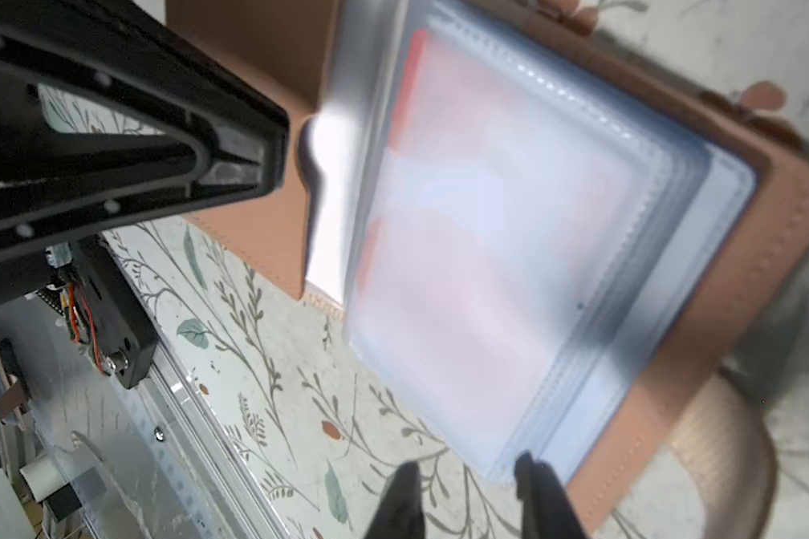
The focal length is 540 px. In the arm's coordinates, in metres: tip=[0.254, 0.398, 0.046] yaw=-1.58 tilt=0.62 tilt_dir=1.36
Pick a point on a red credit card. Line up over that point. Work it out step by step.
Red credit card: pixel (484, 183)
Where the gripper would land: (551, 410)
Error right in the image ≈ -0.015 m
Error up in the image ≈ 0.045 m
Image right, in the arm's axes = (cos(yaw), sin(yaw)) = (cos(-1.58), sin(-1.58)) = (-0.009, -1.000)
Image up, in the arm's axes = (-sin(yaw), cos(yaw)) = (1.000, -0.009)
Move = error right * image right + error up * image up = -0.015 * (-0.009, -1.000) + 0.045 * (1.000, -0.009) = (0.045, 0.015) m
Target = tip + move = (0.254, 0.398) + (0.045, 0.015) = (0.299, 0.413) m
Length of the move = sqrt(0.045^2 + 0.015^2) = 0.047 m
Lined up before the move (within 0.02 m)? 0.047 >= 0.02, so no
